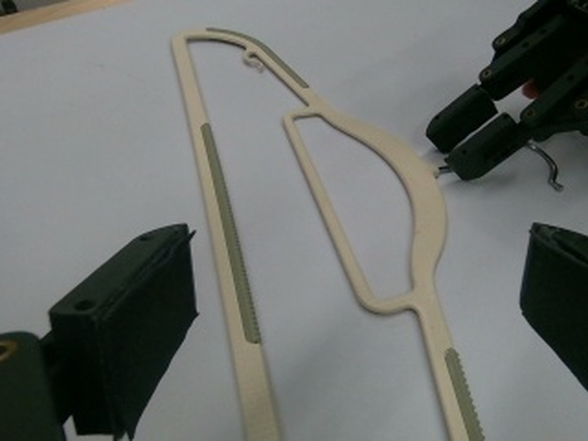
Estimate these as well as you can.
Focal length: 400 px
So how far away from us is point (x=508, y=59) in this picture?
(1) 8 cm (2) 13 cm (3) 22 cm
3
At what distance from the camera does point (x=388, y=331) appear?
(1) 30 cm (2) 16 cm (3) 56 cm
2
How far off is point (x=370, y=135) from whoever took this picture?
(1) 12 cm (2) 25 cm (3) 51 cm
2
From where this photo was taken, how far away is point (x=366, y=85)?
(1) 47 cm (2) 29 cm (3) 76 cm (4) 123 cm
2
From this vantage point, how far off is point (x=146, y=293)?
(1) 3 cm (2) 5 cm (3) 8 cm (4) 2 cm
3
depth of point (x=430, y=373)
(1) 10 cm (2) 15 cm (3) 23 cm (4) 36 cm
2
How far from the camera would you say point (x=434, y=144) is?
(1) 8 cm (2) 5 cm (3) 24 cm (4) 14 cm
3
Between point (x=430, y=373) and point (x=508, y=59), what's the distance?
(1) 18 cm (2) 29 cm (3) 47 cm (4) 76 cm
1
